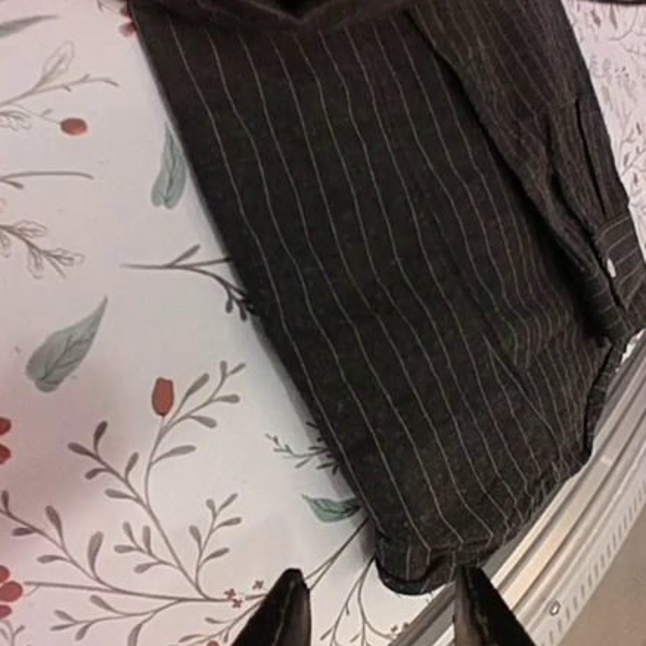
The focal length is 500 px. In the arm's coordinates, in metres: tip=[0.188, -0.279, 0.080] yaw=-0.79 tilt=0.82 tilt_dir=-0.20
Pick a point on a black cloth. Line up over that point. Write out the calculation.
Black cloth: at (397, 145)
Where the gripper would land: (224, 489)
Offset right in the image ≈ 0.069 m
Offset up in the image ≈ 0.123 m
Image right, in the arm's axes = (cos(yaw), sin(yaw)) = (cos(-0.79), sin(-0.79)) = (0.704, -0.710)
Image up, in the arm's axes = (-sin(yaw), cos(yaw)) = (0.710, 0.704)
Move = offset right · image right + offset up · image up = 0.069 · (0.704, -0.710) + 0.123 · (0.710, 0.704) = (0.136, 0.038) m
New position = tip + move = (0.188, -0.279) + (0.136, 0.038) = (0.324, -0.241) m
Distance to move = √(0.136² + 0.038²) = 0.141 m
Lined up before the move (within 0.02 m)? 0.141 ≥ 0.02, so no
